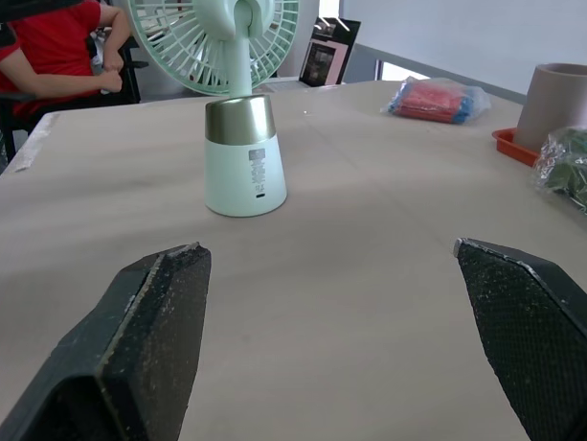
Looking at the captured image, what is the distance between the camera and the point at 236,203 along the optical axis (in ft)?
1.105

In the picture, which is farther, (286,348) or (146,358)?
(286,348)

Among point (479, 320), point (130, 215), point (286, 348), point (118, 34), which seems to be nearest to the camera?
point (479, 320)

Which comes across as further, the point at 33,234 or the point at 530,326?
the point at 33,234

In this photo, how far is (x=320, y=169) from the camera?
1.395 feet

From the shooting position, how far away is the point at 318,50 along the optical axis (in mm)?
1115

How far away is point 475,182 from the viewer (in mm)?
395

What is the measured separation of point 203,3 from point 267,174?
140 mm

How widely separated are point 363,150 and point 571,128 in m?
0.214

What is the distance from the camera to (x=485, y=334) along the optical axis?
0.284 ft

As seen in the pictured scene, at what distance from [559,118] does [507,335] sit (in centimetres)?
43.8

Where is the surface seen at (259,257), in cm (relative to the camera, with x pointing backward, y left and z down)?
(-29.3, 2.6, 2.8)

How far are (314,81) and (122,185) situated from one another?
0.849 meters

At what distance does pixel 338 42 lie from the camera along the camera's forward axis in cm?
104.6

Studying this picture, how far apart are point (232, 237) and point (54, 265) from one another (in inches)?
5.39

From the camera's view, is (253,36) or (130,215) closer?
(253,36)

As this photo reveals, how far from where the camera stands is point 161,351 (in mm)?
64

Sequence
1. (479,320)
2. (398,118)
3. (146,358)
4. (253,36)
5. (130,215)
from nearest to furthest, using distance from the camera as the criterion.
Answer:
(146,358), (479,320), (253,36), (130,215), (398,118)

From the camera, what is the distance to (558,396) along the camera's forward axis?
6.4cm

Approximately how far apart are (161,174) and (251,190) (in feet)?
0.465

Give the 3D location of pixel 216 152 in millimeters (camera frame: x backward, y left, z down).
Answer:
(-325, 66, -58)

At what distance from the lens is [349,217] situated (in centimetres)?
34.0

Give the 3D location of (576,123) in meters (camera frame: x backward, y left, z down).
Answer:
(-0.410, -0.314, -0.108)
